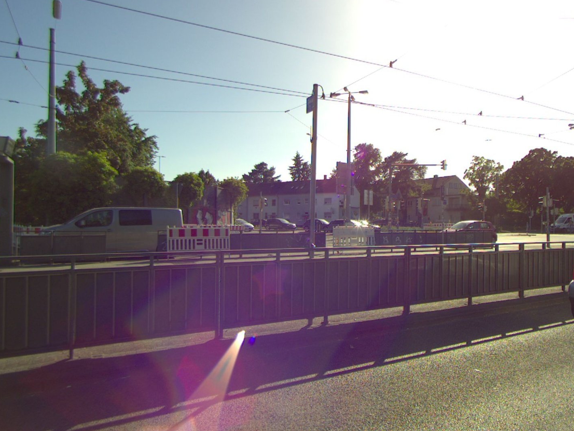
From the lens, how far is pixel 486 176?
236ft

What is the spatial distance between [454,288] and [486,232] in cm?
1662

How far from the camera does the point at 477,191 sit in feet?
239

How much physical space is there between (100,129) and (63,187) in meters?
7.32

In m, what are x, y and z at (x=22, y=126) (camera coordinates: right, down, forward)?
(-15.26, -4.99, 24.56)

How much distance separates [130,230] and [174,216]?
5.23ft

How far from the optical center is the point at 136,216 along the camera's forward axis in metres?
15.1

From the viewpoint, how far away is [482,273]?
6714mm

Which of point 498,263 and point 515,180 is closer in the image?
point 498,263

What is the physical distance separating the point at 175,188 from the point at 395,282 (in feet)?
57.7

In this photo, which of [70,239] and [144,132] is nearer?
[70,239]

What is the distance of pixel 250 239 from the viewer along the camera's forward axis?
1492 cm

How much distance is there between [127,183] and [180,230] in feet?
34.6

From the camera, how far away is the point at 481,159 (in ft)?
237

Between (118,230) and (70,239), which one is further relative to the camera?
(118,230)

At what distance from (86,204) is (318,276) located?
19.3 meters

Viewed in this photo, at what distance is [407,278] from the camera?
5.85 metres

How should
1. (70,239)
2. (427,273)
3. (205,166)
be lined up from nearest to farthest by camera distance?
(427,273)
(70,239)
(205,166)

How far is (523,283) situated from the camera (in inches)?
285

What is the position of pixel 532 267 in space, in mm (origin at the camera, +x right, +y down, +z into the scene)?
(4733, 960, 7296)

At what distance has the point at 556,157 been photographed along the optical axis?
7184 centimetres

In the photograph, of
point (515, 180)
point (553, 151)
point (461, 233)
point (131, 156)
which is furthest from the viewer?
point (553, 151)

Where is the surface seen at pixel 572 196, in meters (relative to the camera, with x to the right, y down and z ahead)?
(43.49, -2.78, 57.07)
